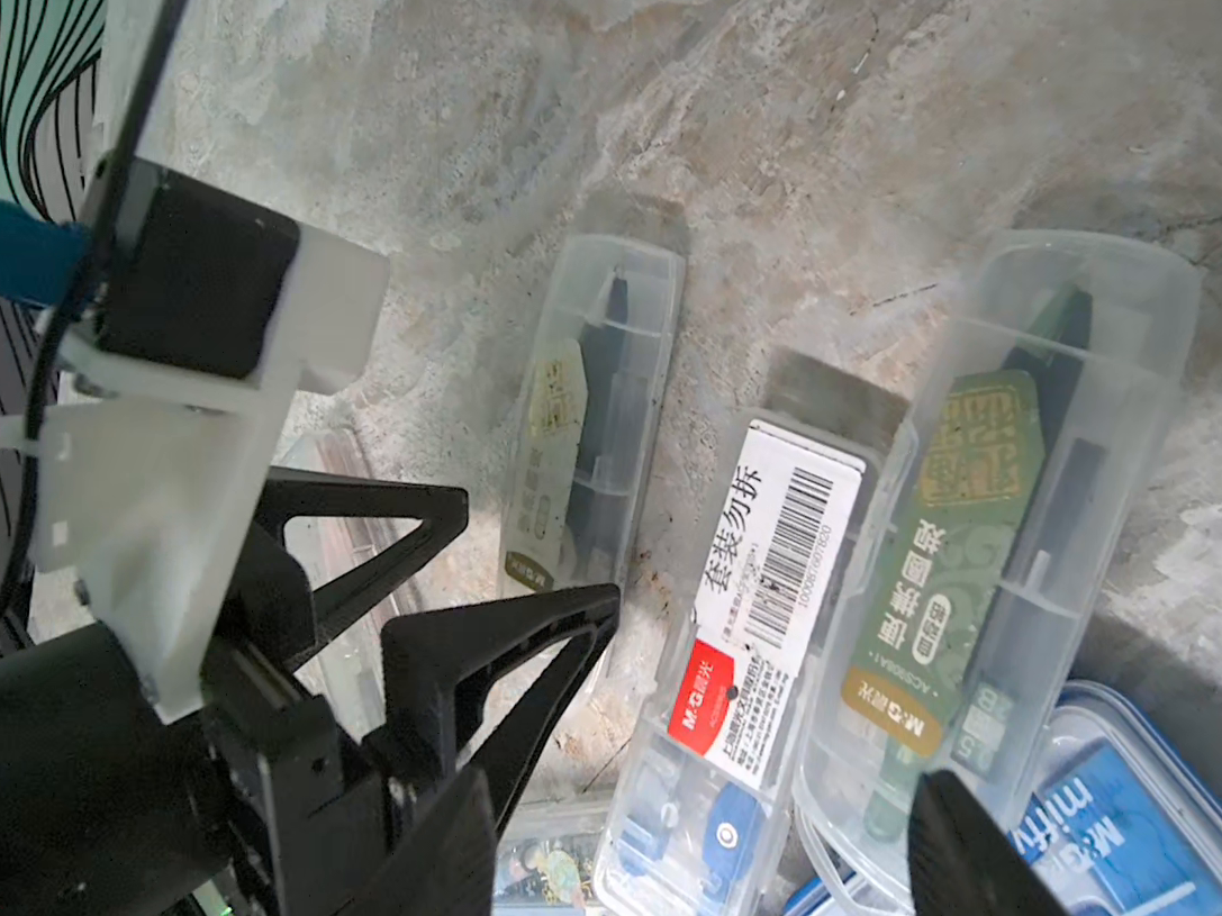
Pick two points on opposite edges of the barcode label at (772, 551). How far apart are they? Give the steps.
Actual size ≈ 7.7 cm
Endpoints: (708, 759), (808, 440)
Apparent size = √((808 - 708)² + (759 - 440)²) = 334 px
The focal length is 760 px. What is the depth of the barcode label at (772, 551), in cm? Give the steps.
Distance = focal length · actual size / apparent size = 760 · 7.7 / 334 = 17.5 cm
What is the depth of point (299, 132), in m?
0.33
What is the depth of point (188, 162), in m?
0.38
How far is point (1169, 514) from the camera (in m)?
0.16
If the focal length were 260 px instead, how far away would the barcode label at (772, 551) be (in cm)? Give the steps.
Distance = focal length · actual size / apparent size = 260 · 7.7 / 334 = 6.0 cm
